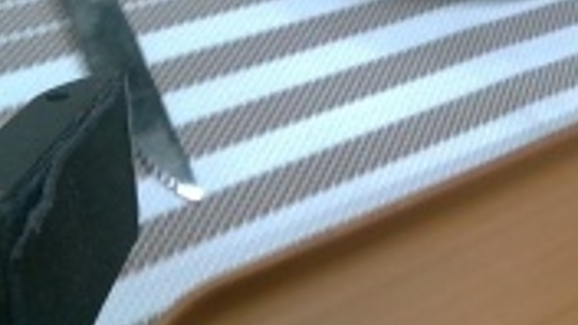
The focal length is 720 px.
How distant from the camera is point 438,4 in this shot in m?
0.24

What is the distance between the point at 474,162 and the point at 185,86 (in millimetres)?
86

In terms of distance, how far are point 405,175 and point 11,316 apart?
0.459 feet

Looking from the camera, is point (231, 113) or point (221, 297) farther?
point (231, 113)

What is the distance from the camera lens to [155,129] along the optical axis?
0.634 feet

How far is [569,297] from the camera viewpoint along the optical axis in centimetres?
18.1

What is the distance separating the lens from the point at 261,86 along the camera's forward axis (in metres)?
0.21

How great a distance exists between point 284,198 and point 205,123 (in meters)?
0.03

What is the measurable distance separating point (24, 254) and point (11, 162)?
0.43 inches

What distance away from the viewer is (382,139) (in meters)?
0.20

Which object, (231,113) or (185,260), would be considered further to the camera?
(231,113)

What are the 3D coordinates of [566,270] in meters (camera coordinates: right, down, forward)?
(0.073, 0.028, 0.185)

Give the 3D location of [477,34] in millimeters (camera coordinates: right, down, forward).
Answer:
(63, -43, 233)

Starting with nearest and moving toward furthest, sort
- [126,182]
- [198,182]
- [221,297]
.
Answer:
[126,182], [221,297], [198,182]

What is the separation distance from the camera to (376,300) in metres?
0.17

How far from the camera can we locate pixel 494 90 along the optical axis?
221 mm

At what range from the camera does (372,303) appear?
17.2 centimetres

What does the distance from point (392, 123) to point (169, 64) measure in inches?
2.64

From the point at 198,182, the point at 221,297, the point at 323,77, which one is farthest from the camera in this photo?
the point at 323,77

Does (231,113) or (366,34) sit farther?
(366,34)

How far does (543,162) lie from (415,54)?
0.05 meters

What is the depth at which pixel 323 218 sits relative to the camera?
0.19 meters

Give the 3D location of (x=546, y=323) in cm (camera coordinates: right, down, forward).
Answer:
(6.4, 4.0, 17.6)
